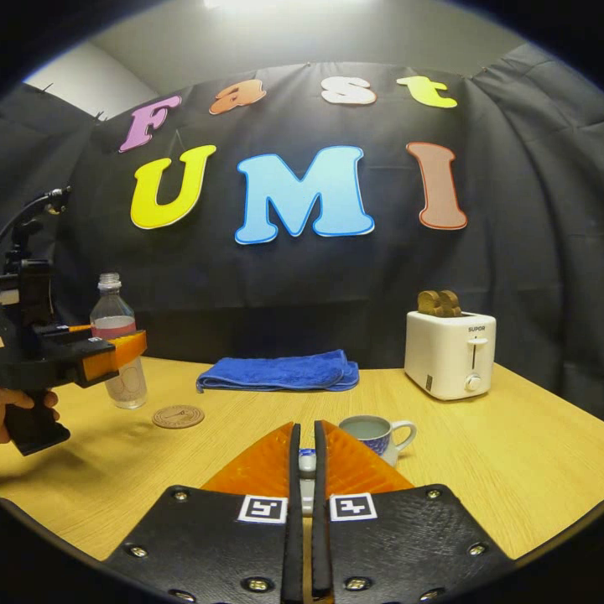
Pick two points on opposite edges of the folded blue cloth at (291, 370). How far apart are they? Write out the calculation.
Actual size ≈ 34.5 cm
Edge pixels: (206, 371), (358, 370)
Size in the image = √((358 - 206)² + (371 - 370)²) = 152 px
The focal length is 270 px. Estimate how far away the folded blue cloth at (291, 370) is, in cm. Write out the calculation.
Distance from the camera = focal length · actual size / size in the image = 270 · 34.5 / 152 = 61.3 cm
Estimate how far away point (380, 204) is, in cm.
61.9
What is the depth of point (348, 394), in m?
0.495
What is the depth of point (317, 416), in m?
0.406
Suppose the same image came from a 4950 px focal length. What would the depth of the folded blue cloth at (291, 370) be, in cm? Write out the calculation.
Distance from the camera = focal length · actual size / size in the image = 4950 · 34.5 / 152 = 1123.5 cm
